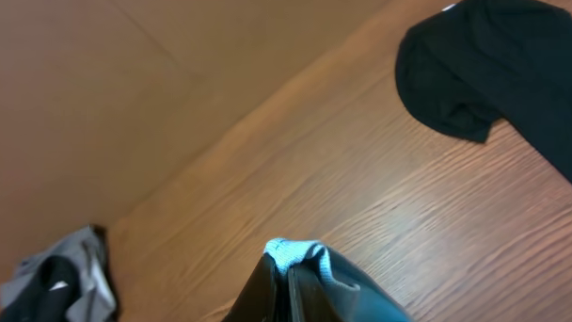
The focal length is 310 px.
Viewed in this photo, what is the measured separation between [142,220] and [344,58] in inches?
26.03

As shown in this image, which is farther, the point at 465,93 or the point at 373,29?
the point at 373,29

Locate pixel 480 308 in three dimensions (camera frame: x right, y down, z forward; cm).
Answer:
(27.1, 20.5, 42.7)

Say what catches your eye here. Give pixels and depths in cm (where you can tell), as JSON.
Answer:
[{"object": "wooden worktop", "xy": [361, 178], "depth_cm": 57.7}, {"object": "black T-shirt", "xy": [511, 65], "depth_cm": 51.0}, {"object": "light-blue T-shirt", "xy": [300, 253]}]

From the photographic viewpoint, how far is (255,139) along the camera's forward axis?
28.89 inches

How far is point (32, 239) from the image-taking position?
755 mm

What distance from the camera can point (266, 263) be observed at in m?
0.083

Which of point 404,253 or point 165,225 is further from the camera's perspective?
point 165,225

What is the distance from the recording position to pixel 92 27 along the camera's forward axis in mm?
480

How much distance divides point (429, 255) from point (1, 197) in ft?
2.744

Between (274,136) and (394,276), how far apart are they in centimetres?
38.5

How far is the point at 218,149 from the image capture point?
779mm

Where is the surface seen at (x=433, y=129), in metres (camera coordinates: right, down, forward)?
(0.265, -0.057, 0.549)

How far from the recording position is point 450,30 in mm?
592

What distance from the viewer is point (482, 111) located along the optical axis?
0.508 m

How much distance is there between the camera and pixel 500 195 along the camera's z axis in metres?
0.465

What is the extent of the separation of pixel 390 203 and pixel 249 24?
17.12 inches

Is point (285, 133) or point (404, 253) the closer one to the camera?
point (404, 253)
